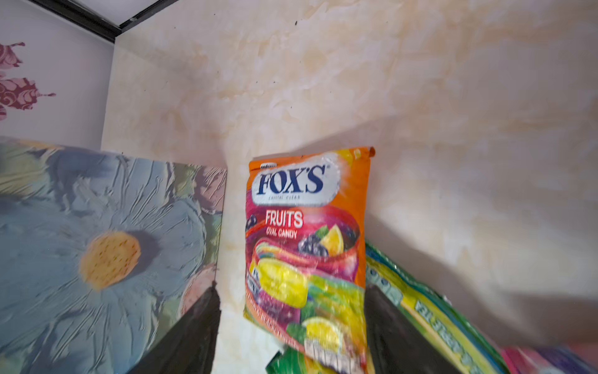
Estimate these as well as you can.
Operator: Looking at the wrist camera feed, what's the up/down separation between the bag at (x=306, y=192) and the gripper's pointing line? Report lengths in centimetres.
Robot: Jog 0.8 centimetres up.
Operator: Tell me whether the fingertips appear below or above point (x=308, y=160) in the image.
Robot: In the image, the fingertips are below point (x=308, y=160).
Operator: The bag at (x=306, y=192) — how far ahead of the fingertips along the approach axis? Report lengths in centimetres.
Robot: That'd be 7.2 centimetres.
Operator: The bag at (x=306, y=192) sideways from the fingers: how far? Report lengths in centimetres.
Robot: It comes to 1.3 centimetres to the right.
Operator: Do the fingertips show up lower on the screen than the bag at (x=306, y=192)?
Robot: Yes.
